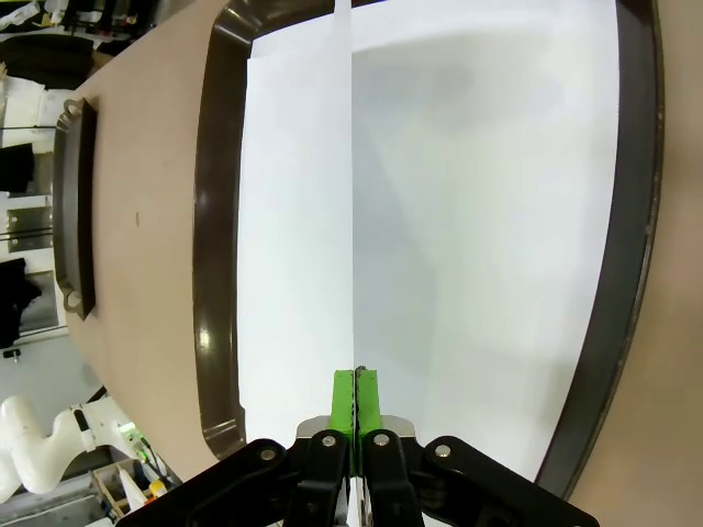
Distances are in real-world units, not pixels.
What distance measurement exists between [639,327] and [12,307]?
15.031ft

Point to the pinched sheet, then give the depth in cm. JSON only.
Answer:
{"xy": [353, 165], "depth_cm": 21.9}

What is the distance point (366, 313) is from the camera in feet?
0.746

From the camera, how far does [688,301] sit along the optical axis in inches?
4.89

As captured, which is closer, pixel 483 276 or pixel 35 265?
pixel 483 276

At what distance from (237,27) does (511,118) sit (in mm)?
214

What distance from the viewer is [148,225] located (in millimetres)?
408

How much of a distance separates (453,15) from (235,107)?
0.173 m

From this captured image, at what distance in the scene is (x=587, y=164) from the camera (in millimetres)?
144

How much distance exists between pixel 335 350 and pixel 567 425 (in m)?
0.144

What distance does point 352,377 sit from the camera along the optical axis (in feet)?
0.442

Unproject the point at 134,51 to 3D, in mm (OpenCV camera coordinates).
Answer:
(-296, -303, 413)

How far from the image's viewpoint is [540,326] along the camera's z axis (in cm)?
16.7

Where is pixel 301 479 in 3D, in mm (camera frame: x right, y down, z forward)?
(-14, 54, 95)

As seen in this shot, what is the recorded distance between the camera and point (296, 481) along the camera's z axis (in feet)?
0.310

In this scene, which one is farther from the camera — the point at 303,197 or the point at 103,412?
the point at 103,412

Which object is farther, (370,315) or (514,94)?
(370,315)

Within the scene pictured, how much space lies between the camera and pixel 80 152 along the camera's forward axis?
0.515 m
